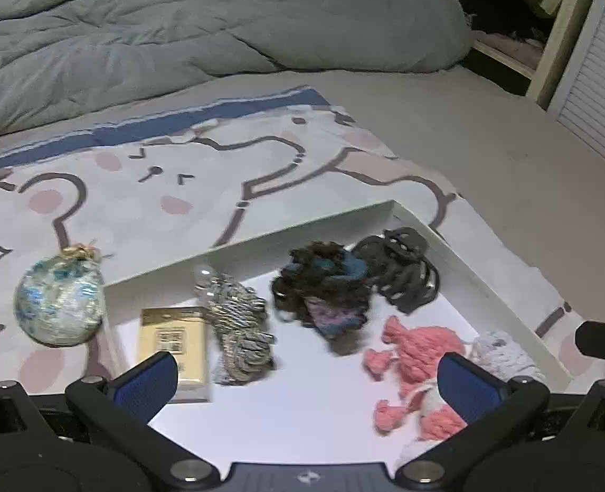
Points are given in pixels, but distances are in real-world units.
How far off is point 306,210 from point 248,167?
0.360ft

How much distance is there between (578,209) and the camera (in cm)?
62.0

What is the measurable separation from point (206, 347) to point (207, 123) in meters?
0.39

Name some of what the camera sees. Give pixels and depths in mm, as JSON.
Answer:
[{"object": "glittery blue-white ball", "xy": [58, 303], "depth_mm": 292}]

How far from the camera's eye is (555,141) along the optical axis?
819 mm

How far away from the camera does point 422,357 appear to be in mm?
292

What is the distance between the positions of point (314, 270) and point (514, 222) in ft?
1.31

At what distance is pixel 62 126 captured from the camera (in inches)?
21.92

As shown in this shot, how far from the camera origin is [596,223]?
0.60 metres

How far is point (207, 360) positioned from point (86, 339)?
11.5 cm

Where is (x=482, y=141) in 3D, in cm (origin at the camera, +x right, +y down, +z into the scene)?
(36.7, -21.8, 73.2)

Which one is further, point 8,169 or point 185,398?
point 8,169

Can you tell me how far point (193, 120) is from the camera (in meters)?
0.59

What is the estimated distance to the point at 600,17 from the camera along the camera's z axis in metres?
0.70

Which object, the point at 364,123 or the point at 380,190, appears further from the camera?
the point at 364,123

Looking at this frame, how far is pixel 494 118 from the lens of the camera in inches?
32.98

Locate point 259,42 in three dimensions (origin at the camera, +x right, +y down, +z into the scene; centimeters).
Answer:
(-9.2, -43.1, 75.4)

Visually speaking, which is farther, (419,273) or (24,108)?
(24,108)
